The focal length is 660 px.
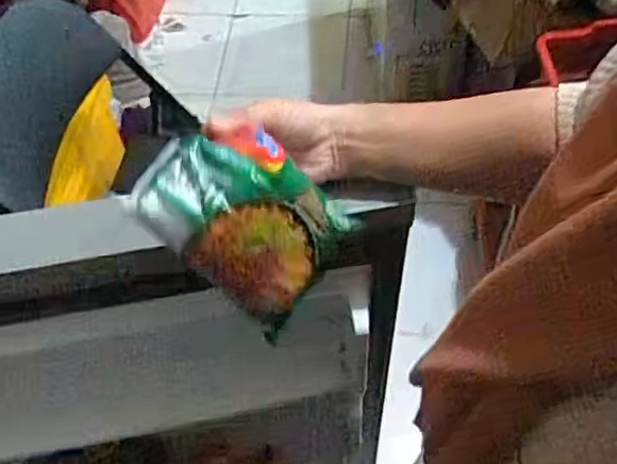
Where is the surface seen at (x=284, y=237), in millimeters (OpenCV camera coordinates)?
(-15, 4, 415)

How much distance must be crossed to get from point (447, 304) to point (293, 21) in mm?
1218

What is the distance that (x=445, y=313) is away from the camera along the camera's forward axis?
1620mm

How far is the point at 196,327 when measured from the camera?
528 millimetres

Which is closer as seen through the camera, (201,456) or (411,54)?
(201,456)

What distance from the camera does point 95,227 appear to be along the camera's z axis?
46.8 cm

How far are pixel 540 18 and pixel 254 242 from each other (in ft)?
3.243

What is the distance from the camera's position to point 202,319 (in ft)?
1.715

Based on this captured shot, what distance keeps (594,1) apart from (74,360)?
109.1 cm

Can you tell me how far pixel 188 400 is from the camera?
1.846ft

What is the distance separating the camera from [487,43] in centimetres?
139.8

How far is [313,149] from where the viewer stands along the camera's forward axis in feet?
1.512

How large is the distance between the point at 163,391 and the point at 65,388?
0.076m

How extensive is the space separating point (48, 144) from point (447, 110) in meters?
0.966

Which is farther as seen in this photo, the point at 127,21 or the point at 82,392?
the point at 127,21

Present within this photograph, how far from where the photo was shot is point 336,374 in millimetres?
582

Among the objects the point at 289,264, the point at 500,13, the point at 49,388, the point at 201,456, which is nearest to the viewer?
the point at 289,264

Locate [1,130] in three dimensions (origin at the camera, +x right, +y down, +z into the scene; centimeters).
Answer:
(-53.1, -17.5, 117.5)

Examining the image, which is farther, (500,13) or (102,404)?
(500,13)

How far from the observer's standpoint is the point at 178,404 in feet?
1.845

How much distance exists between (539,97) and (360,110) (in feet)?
0.419

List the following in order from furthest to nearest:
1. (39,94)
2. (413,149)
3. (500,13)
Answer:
(500,13) → (39,94) → (413,149)

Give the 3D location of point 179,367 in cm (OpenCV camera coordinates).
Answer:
(-10.6, 11.2, 54.7)
